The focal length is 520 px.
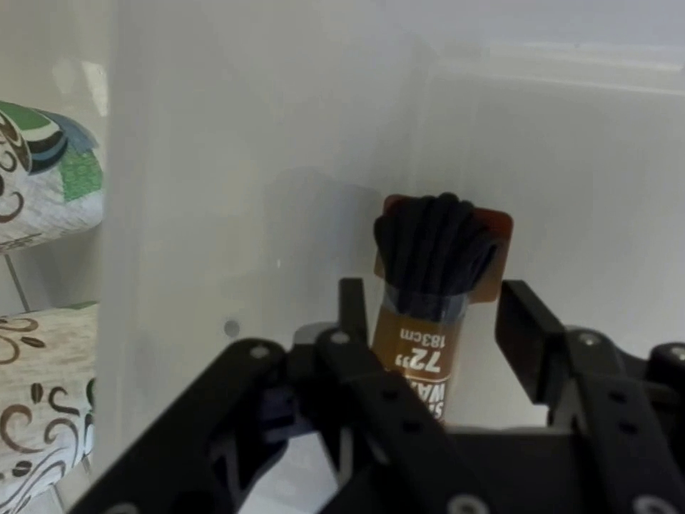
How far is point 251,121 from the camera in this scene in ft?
0.766

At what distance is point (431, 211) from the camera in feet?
0.578

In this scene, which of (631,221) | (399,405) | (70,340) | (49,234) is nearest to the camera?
(399,405)

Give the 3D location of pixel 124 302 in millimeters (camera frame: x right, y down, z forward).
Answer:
(-112, 23, 268)

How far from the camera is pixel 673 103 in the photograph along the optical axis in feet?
0.580

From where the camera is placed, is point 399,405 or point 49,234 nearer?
point 399,405

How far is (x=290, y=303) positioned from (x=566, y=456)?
164 millimetres

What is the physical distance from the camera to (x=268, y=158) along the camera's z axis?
0.233 m

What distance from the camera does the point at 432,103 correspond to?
0.670 ft

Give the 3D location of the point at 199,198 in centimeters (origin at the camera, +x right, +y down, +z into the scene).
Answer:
(-6.9, -2.8, 25.0)

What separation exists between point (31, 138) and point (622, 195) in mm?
234

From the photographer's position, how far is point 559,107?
0.620ft

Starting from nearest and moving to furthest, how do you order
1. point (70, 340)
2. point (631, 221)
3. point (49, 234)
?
point (631, 221) → point (70, 340) → point (49, 234)

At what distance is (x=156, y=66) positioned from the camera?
0.808ft

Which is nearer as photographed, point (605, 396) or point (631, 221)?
point (605, 396)

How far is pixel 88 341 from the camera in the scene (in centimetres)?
22.4

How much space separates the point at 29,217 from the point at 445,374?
18.1cm

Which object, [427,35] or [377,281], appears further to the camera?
[377,281]

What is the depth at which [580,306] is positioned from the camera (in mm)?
197

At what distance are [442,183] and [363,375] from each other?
0.122 meters

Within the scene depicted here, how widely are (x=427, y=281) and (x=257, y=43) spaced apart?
0.428 ft

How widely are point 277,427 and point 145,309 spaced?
17.9cm

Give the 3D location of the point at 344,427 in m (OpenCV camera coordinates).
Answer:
(0.000, 0.033, 0.102)
